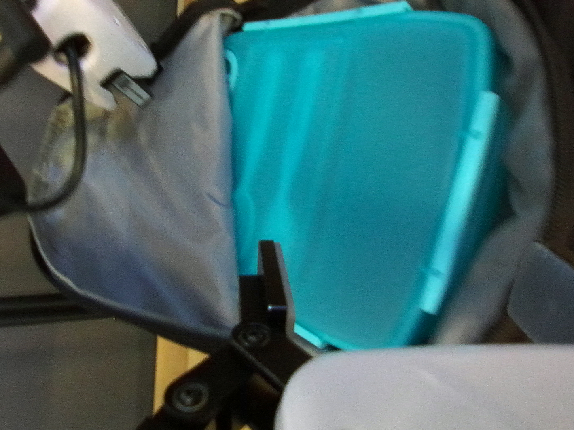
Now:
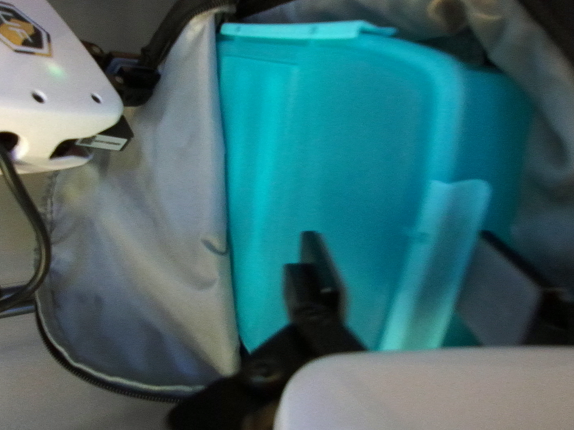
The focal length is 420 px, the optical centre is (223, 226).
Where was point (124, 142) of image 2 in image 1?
[147, 98]
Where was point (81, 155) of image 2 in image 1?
[114, 97]
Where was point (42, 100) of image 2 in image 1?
[117, 25]
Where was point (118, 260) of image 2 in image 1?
[112, 216]
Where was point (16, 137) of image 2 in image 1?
[88, 49]
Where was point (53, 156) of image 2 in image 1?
[102, 83]
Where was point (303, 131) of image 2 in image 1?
[313, 88]
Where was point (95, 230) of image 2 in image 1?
[88, 190]
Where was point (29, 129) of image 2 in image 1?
[104, 44]
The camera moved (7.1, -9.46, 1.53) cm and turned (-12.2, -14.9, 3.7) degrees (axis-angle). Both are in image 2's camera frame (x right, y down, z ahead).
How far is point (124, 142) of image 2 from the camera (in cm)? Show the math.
Match in image 1: (147, 98)
Lens distortion: small
Without the rotation = (147, 98) rotated by (12.2, 14.9, -3.7) degrees = (244, -3)
Disparity in y = -3 − 142 = -145 px
Pixels from centre = -3 − 226 = -229 px
Depth = (focal length × move down − pixels from centre × move ahead) / disparity = (420 × (-9.46) − (-229) × 1.53) / (-145) = (-3973.2 − (-350.37)) / (-145) = -3622.83 / (-145) = 25.0 cm
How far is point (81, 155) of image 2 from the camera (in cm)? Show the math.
Match in image 1: (114, 97)
Lens distortion: small
Without the rotation = (114, 97) rotated by (12.2, 14.9, -3.7) degrees = (210, 2)
Disparity in y = 2 − 155 = -153 px
Pixels from centre = 2 − 226 = -224 px
Depth = (focal length × move down − pixels from centre × move ahead) / disparity = (420 × (-9.46) − (-224) × 1.53) / (-153) = (-3973.2 − (-342.72)) / (-153) = -3630.48 / (-153) = 23.7 cm
